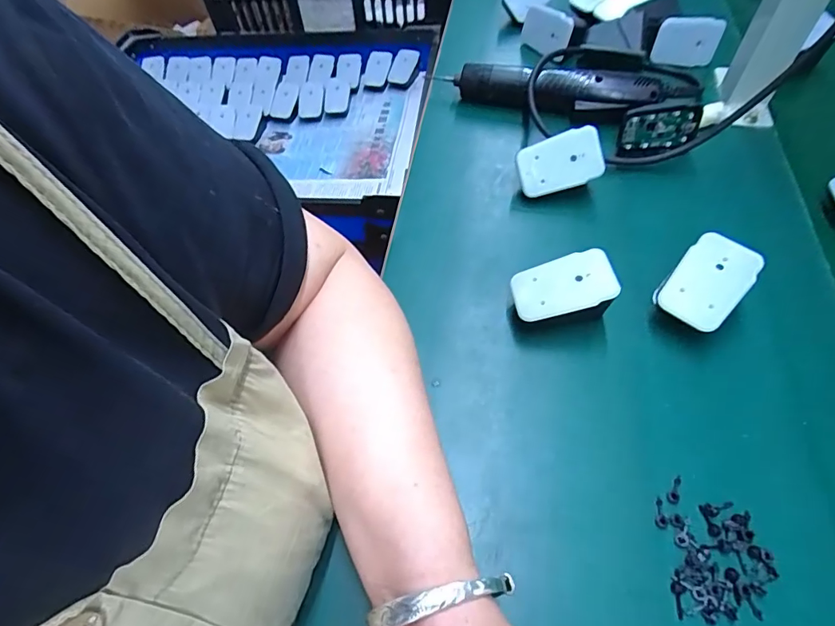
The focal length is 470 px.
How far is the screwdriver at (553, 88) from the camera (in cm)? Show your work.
Edge pixels: (442, 79), (664, 93)
Actual size parallel to the image plane ≈ 22.8 cm
Size in pixels = √((664 − 442)² + (93 − 79)²) = 222 px
Depth = focal length × actual size ÷ size in pixels = 470 × 22.8 ÷ 222 = 48.3 cm
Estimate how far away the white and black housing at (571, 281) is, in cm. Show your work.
Edge pixels: (512, 301), (617, 278)
Actual size parallel to the image plane ≈ 7.8 cm
Size in pixels = √((617 − 512)² + (301 − 278)²) = 107 px
Depth = focal length × actual size ÷ size in pixels = 470 × 7.8 ÷ 107 = 34.3 cm
